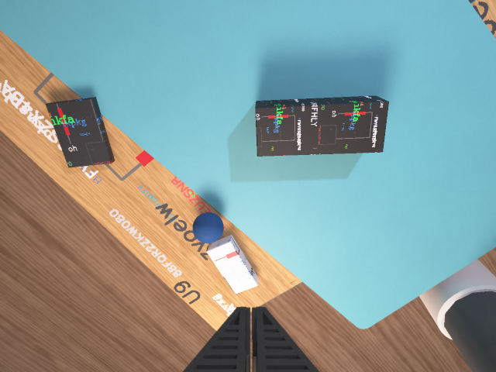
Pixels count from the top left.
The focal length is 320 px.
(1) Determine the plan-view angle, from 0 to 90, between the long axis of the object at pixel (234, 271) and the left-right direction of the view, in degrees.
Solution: ~63°.
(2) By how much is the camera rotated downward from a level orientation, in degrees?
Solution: ~66°.
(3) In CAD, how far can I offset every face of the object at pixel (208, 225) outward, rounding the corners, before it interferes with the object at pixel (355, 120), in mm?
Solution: ~86 millimetres.
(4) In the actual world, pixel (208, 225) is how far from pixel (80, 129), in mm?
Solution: ~158 millimetres.
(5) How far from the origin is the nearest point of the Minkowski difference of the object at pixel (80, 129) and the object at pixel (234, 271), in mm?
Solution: ~139 millimetres.
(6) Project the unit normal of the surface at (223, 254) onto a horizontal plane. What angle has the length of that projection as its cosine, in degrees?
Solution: ~90°.
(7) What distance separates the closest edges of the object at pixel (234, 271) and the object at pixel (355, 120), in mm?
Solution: ~111 millimetres.
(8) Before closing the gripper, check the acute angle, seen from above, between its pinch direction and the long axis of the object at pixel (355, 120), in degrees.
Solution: ~3°.
